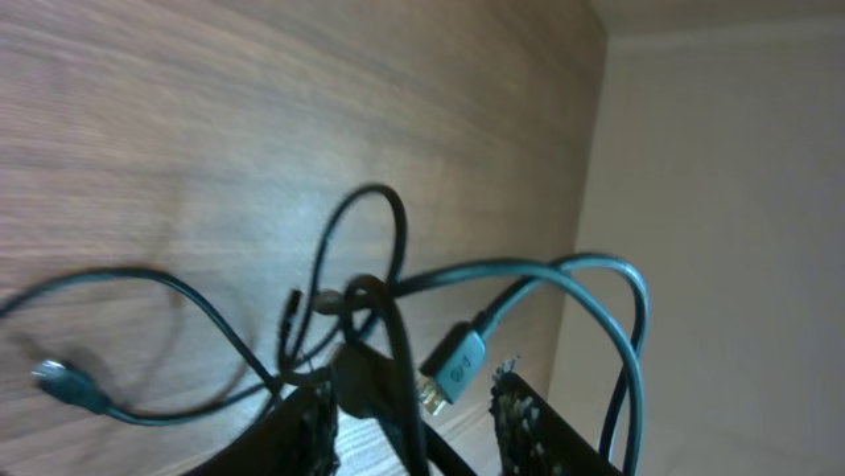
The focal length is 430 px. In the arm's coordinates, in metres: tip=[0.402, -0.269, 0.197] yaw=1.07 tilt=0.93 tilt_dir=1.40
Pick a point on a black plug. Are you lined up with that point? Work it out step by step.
Black plug: pixel (66, 382)
Where the gripper would land if lowered straight down: (106, 252)
Error right in the image ≈ -0.024 m
Error up in the image ≈ -0.064 m
Image right, in the arm's axes = (cos(yaw), sin(yaw)) = (cos(1.07), sin(1.07)) = (0.480, 0.877)
Image up, in the arm's axes = (-sin(yaw), cos(yaw)) = (-0.877, 0.480)
Move = error right * image right + error up * image up = -0.024 * (0.480, 0.877) + (-0.064) * (-0.877, 0.480) = (0.045, -0.052) m
Target = tip + move = (0.402, -0.269) + (0.045, -0.052) = (0.447, -0.321) m
Length of the move = sqrt(0.045^2 + (-0.052)^2) = 0.069 m
Lined up (within 0.02 m)? 0.069 >= 0.02, so no
